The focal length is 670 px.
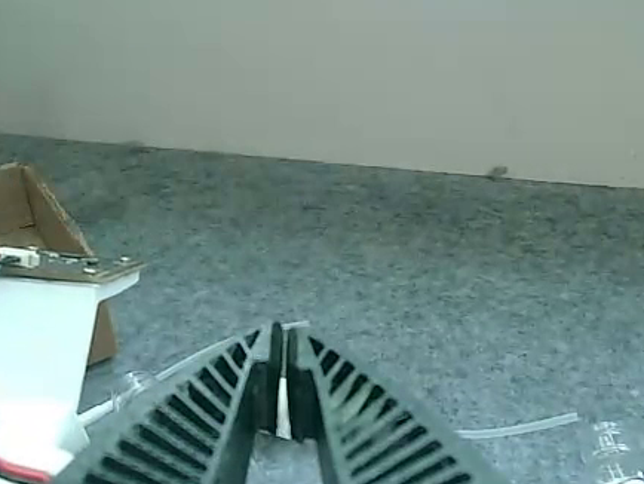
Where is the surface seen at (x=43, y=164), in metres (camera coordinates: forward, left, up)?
(0.488, 0.202, 0.057)

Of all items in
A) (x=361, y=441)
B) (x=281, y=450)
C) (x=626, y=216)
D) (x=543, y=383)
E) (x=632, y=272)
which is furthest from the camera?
(x=626, y=216)

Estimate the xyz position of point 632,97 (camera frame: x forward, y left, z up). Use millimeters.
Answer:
(409, -193, 90)

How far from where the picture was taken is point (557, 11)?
0.394m

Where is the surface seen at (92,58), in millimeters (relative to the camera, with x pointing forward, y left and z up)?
(485, 166, 133)

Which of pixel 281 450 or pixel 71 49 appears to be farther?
pixel 71 49

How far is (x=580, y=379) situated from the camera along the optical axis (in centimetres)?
29.4

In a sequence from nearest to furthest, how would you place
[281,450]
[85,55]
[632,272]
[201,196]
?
[281,450], [632,272], [201,196], [85,55]

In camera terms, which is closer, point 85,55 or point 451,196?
point 451,196

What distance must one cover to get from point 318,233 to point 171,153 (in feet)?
0.525

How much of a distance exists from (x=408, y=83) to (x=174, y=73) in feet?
0.551

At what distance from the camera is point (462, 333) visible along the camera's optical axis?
1.053 ft

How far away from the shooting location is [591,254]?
37.3 cm

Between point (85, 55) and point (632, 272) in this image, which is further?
point (85, 55)

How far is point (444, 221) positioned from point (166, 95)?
8.86 inches

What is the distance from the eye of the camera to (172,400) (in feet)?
0.353

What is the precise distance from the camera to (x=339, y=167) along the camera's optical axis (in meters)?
0.471

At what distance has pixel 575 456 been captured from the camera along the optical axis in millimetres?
260

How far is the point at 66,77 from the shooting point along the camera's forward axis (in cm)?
49.8

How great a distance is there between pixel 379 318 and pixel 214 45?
0.237 m

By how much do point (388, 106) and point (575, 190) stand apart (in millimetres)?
135

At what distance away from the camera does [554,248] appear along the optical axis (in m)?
0.380

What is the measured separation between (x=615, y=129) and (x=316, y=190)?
19.6cm
